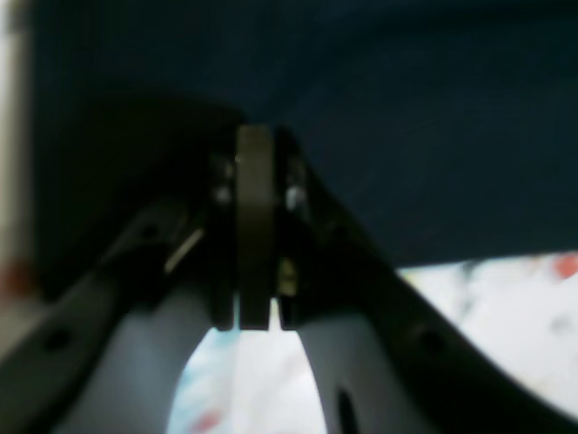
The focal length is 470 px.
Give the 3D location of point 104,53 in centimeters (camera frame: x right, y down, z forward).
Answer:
(-4.2, -3.7, 10.1)

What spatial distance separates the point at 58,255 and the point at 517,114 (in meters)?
0.134

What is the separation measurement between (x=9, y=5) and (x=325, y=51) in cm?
7.5

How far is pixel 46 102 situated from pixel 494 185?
0.123 meters

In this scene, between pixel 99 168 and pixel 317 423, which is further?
pixel 317 423

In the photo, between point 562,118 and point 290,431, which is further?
point 562,118

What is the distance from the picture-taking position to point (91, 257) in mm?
102

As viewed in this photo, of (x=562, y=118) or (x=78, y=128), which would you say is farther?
(x=562, y=118)

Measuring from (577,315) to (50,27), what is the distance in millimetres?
170

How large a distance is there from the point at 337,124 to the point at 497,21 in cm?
6.2

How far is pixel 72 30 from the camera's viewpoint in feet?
0.320

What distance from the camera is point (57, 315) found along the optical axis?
68mm

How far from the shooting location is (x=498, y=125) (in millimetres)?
145

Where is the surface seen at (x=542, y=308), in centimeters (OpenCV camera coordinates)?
(7.7, 2.7, 15.3)

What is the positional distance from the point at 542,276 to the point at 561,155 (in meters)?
0.038

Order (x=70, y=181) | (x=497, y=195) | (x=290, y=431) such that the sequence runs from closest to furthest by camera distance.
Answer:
(x=70, y=181) < (x=290, y=431) < (x=497, y=195)

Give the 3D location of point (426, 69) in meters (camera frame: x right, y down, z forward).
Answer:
(0.038, -0.042, 0.135)

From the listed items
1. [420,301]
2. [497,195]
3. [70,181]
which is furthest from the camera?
[497,195]

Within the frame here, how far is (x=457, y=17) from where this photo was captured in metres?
0.137

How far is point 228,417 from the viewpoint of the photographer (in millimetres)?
115

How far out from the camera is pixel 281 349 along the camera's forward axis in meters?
0.120

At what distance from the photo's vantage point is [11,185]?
0.094m

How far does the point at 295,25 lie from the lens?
0.388ft
